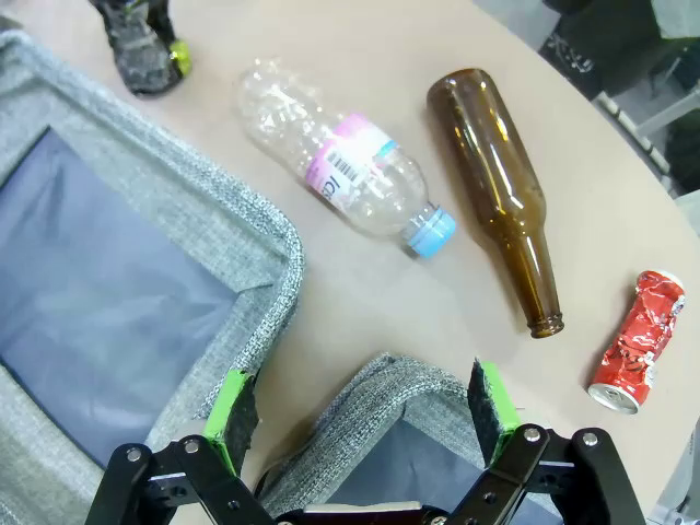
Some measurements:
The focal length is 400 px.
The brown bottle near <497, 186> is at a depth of 24.5 cm.
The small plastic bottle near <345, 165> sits 22.4 cm from the camera.
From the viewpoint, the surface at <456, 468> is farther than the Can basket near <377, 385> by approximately 5.9 cm.
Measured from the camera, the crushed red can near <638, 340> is 26.6 cm away.
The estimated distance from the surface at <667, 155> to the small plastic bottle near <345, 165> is 191.1 cm.
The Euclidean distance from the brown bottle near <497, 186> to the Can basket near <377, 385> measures 15.0 cm.
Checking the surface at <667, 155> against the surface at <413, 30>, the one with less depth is the surface at <413, 30>.
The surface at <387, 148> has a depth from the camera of 22.6 cm.
